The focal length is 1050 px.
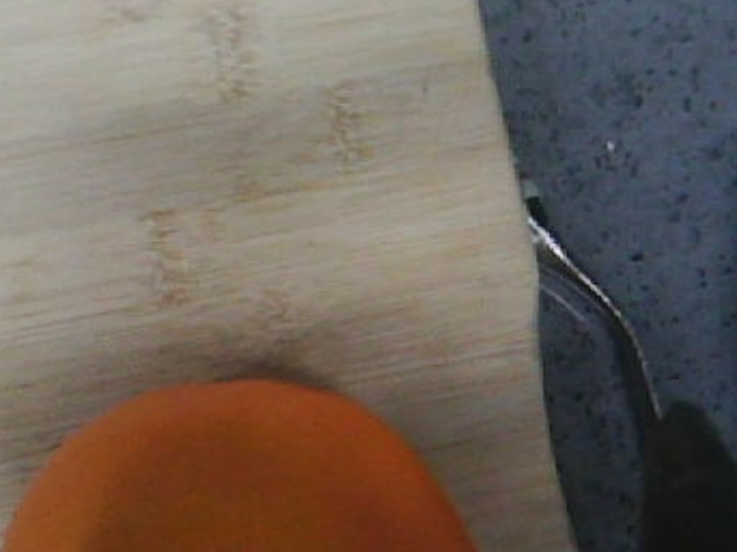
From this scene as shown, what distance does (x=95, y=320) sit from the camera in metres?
0.20

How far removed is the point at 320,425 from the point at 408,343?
0.05 meters

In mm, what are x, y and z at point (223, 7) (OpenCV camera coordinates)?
(-29, -53, 209)

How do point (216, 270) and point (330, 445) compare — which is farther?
point (216, 270)

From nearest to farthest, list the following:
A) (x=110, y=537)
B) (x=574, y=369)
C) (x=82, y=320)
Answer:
(x=110, y=537)
(x=82, y=320)
(x=574, y=369)

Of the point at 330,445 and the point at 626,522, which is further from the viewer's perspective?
the point at 626,522

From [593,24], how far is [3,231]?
0.430ft

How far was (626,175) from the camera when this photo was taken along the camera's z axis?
0.746ft

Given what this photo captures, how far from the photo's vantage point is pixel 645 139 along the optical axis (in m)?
0.23

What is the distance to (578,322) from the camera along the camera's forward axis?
219 millimetres

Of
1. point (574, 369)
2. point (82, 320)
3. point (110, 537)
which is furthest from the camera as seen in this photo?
point (574, 369)

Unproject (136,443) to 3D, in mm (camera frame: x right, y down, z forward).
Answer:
(-33, 24, 150)

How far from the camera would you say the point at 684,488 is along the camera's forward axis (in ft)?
0.34

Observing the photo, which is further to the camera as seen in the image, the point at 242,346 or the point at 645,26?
the point at 645,26

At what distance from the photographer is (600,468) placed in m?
0.21

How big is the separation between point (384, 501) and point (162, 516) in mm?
31

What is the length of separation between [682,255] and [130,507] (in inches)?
5.26

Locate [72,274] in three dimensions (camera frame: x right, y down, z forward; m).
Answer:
(-0.056, 0.000, 0.199)

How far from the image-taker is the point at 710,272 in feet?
0.74

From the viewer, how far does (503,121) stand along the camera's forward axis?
0.21 metres

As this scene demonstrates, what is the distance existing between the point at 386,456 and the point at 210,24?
0.10 metres

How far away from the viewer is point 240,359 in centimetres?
19.9

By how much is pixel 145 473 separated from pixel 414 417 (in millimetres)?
67
